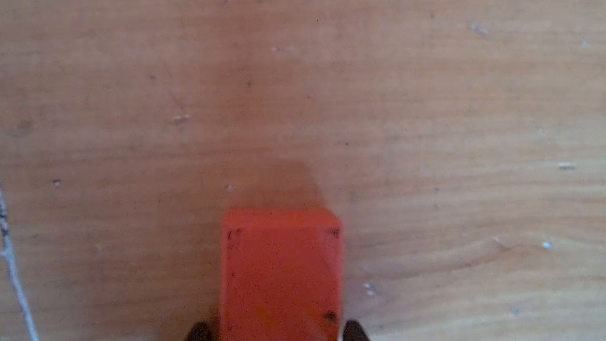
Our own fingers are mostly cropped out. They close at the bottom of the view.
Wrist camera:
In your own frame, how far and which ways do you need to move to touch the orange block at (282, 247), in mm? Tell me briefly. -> Should be 1mm right, 32mm up and 1mm back.
